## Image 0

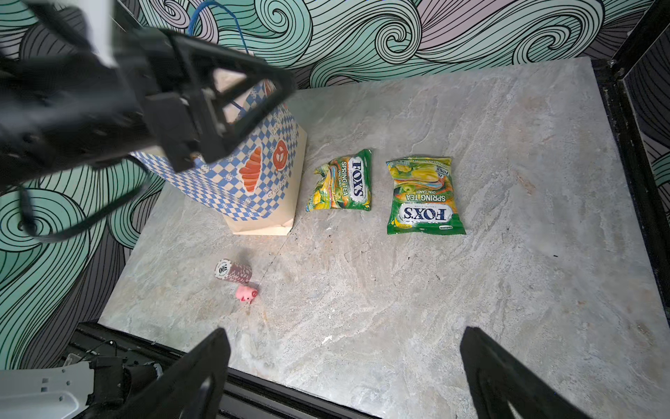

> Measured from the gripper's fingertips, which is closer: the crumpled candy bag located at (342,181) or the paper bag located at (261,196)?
The paper bag
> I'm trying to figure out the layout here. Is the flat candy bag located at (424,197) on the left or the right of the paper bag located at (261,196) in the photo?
Right
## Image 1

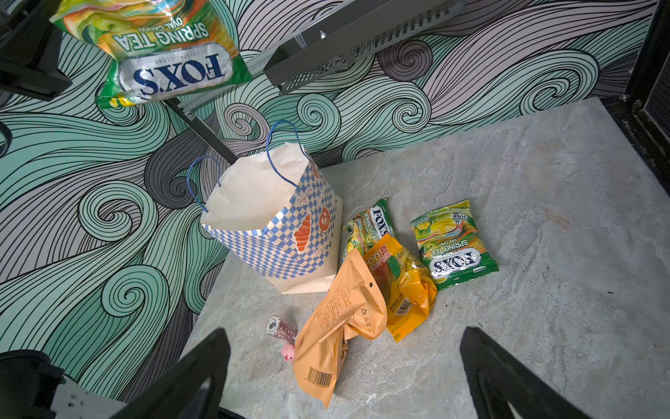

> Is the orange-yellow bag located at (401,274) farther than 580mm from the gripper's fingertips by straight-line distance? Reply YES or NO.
NO
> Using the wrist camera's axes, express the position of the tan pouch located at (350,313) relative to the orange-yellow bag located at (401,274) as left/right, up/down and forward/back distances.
Left by 101mm, then down by 51mm, then back by 49mm
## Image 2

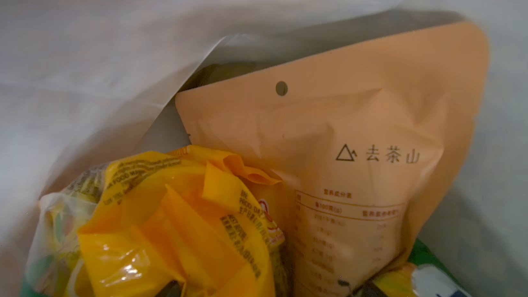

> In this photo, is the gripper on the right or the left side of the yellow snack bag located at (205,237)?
Right
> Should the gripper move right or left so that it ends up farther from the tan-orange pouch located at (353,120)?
Left
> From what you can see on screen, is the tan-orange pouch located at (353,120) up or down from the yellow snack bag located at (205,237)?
Up
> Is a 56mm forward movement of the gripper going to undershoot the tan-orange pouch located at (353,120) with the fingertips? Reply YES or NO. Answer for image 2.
NO
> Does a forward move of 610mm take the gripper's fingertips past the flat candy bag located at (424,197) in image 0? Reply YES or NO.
YES
